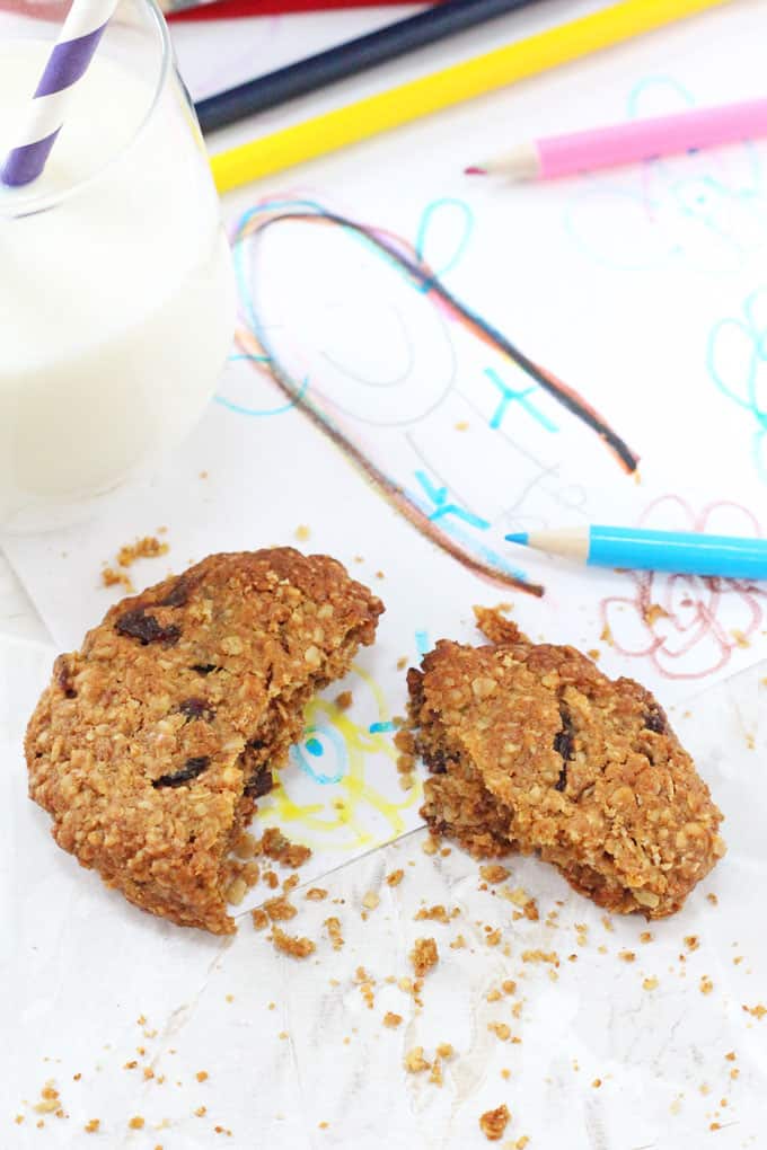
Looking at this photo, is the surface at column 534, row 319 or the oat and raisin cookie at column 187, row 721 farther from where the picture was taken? the surface at column 534, row 319
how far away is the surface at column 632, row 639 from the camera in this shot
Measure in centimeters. 42.6 centimeters
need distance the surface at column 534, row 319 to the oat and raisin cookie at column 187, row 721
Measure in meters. 0.130 meters
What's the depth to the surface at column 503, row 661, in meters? 0.407 meters
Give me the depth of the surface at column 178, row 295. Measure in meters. 0.391 meters
